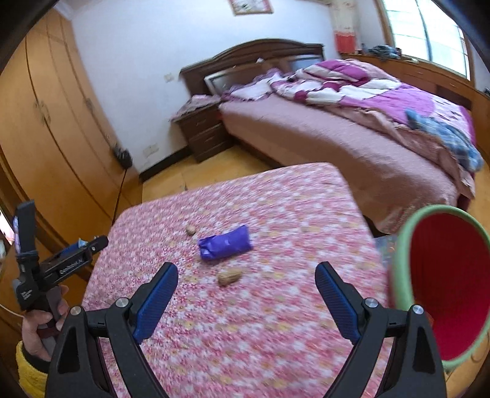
What would the coordinates of the small nut be in the camera's reference frame (x right, y down, z forward), in m?
Answer: (-0.099, 0.029, 0.324)
Assuming the axes x right, y down, z forward, what is the location of the peanut in m relative to the camera?
Answer: (-0.022, 0.084, 0.235)
Provide the 3D position vector of the purple wrapper in the camera's frame, axes x right, y down, z forward, in m.
Answer: (-0.029, 0.048, 0.261)
